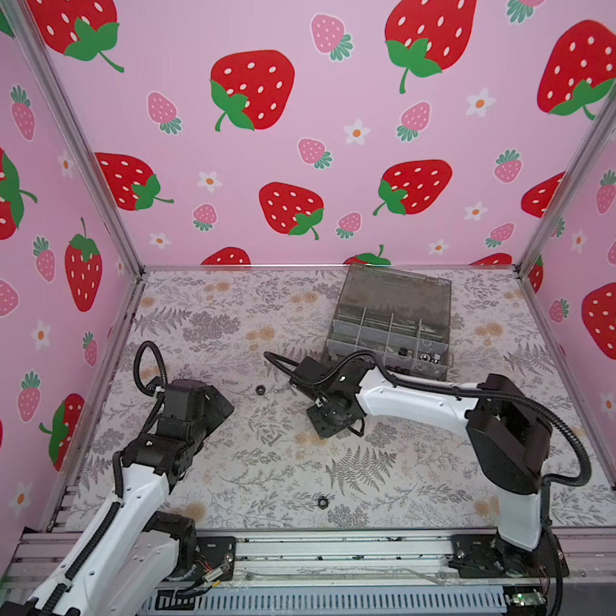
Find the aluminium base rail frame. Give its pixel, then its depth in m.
(265, 560), 0.766 m
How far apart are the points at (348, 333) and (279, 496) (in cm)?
42.4
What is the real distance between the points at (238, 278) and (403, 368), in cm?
54.7
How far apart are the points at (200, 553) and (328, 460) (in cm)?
29.8
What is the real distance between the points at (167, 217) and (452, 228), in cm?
80.5
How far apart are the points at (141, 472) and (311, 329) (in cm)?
61.6
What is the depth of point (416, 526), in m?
0.794
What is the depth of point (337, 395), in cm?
63.6
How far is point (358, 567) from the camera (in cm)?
74.6
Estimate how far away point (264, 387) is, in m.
0.982
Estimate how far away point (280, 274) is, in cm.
122.8
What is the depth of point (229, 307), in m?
1.147
